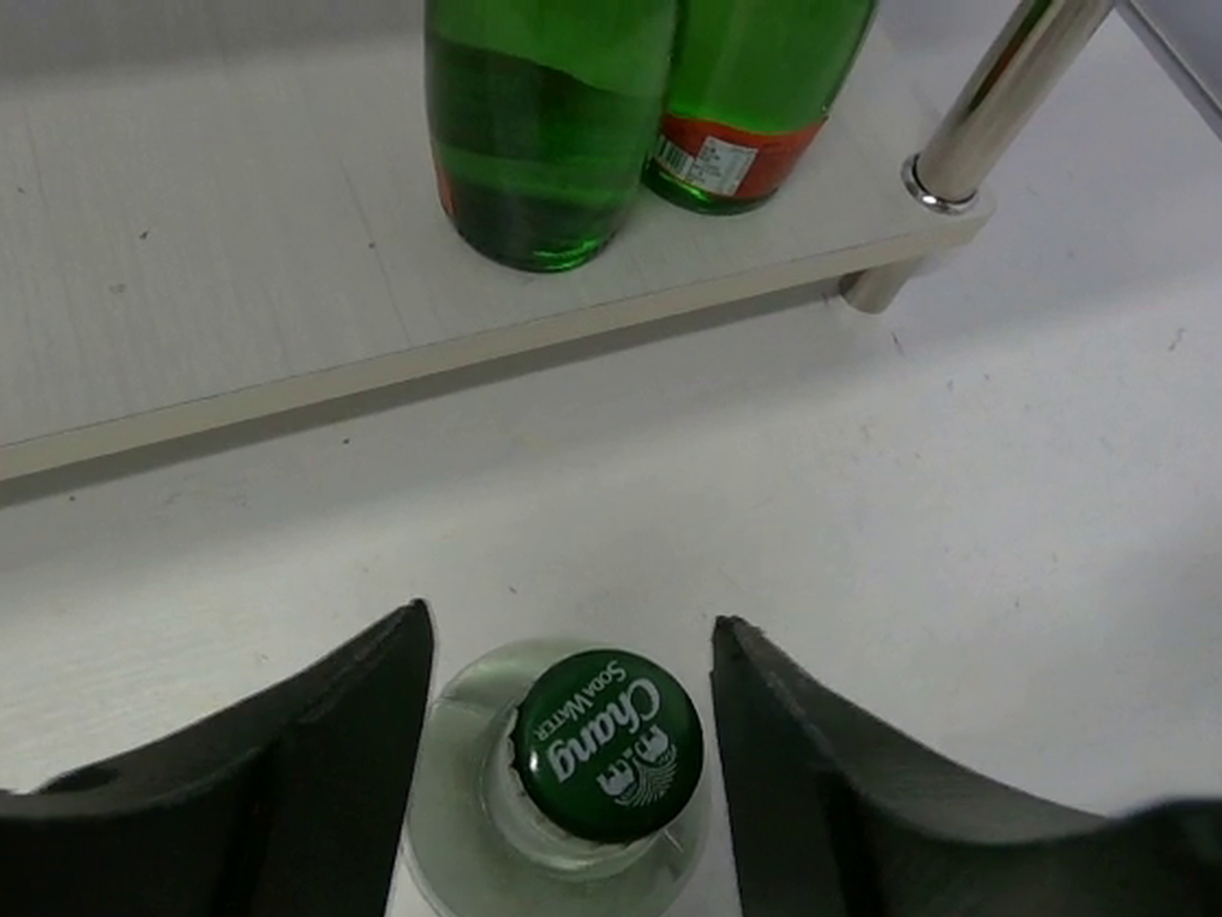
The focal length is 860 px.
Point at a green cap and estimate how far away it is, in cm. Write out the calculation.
Pixel: (609, 736)
Edge pixels: (540, 677), (677, 814)
Apparent size = √((677 − 540)² + (814 − 677)²) = 194 px
True size ≈ 2.7 cm
Distance from the camera = focal length × true size ÷ apparent size = 860 × 2.7 ÷ 194 = 12.0 cm
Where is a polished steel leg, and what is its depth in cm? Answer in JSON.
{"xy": [1046, 33], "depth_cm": 25.9}
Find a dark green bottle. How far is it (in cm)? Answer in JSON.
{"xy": [764, 66], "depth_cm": 24.1}
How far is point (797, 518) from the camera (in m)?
0.33
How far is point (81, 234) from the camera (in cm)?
25.1
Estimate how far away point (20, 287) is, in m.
0.24
